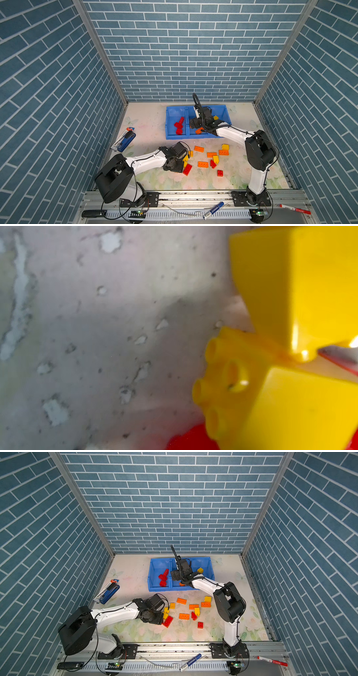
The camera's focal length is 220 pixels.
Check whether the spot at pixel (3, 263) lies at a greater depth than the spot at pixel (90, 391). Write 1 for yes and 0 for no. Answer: 0
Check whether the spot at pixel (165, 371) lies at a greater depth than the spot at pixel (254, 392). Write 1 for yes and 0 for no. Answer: 1
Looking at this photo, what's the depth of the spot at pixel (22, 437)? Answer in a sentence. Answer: I'd say 0.082 meters.
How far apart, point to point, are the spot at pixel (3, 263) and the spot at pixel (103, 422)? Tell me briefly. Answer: 0.063 meters or so.
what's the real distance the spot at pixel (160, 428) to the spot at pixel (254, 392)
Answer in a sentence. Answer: My estimate is 0.048 meters.
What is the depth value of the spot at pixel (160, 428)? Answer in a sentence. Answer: That's 0.095 meters.
